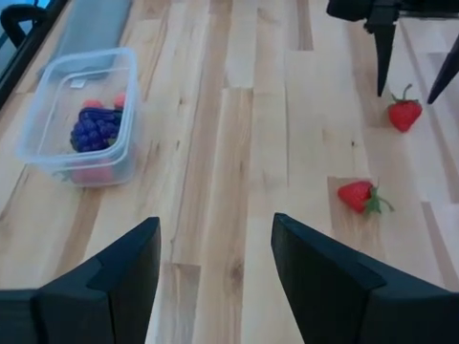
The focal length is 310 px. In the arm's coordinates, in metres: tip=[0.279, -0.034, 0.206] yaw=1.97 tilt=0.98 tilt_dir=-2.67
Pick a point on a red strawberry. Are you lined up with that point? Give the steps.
Red strawberry: pixel (404, 110)
Spot straight below the gripper: (223, 332)
Offset right in the image ~ 0.226 m
Offset up in the image ~ 0.221 m
Image right, in the arm's axes = (cos(yaw), sin(yaw)) = (cos(1.97), sin(1.97)) = (-0.389, 0.921)
Image up, in the arm's axes = (-sin(yaw), cos(yaw)) = (-0.921, -0.389)
Move = offset right * image right + offset up * image up = 0.226 * (-0.389, 0.921) + 0.221 * (-0.921, -0.389) = (-0.291, 0.122) m
New position = tip + move = (0.279, -0.034) + (-0.291, 0.122) = (-0.012, 0.088) m
Length of the move = sqrt((-0.291)**2 + 0.122**2) = 0.316 m
Lined up (within 0.02 m)? 0.316 >= 0.02, so no
